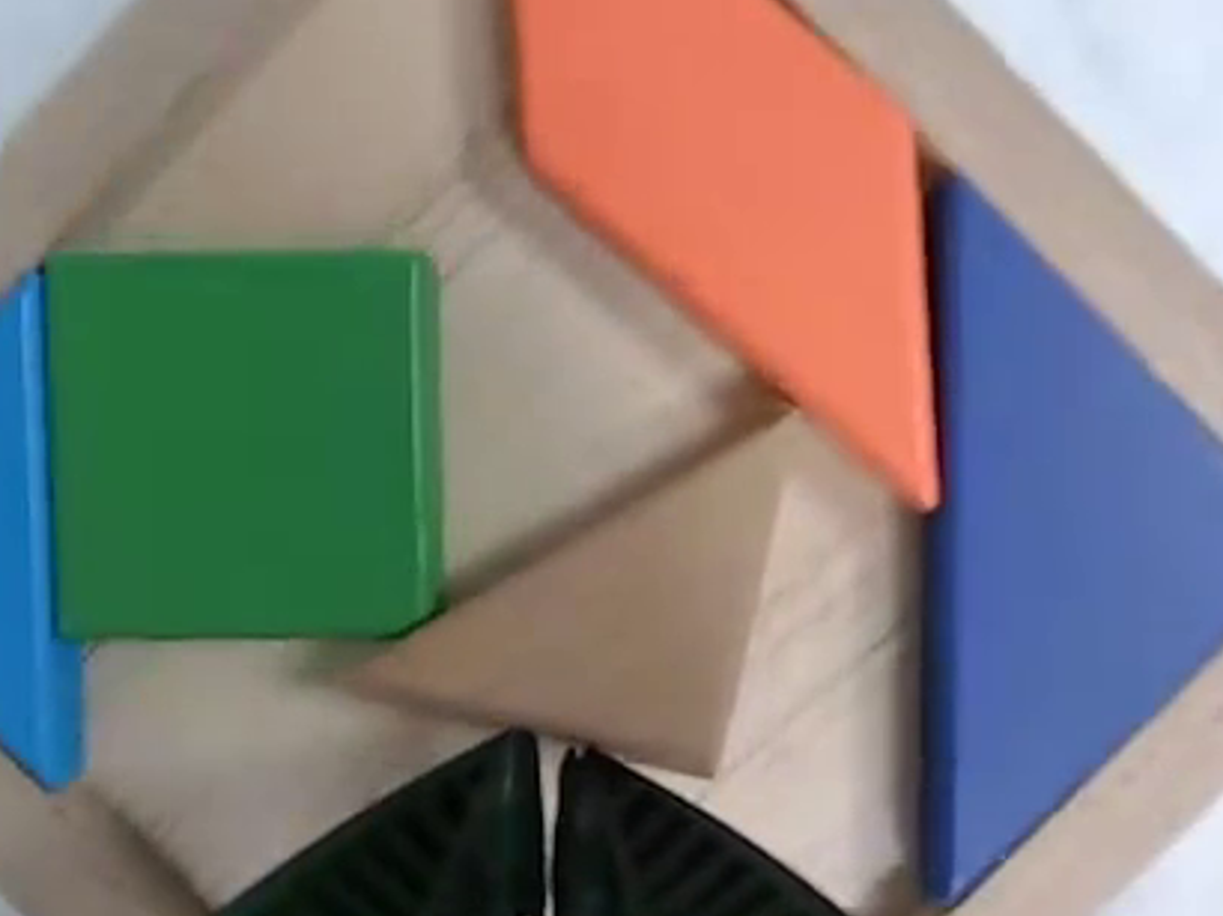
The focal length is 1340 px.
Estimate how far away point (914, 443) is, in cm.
13.1
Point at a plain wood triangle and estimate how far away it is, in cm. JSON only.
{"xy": [607, 619], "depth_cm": 13.3}
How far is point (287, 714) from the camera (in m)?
0.140
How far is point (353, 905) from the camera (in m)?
0.102
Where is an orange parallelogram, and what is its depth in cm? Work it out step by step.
Location: (726, 156)
Opposite edges: (642, 263), (834, 50)
Span in the image = √((834 − 642)² + (263 − 50)²) = 287 px
Physical span ≈ 2.7 cm
Depth = focal length × physical span ÷ span in the image = 1340 × 2.7 ÷ 287 = 12.6 cm
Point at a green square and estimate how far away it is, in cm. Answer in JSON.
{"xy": [243, 443], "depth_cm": 13.1}
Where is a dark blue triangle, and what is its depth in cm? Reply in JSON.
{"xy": [1084, 529], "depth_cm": 13.2}
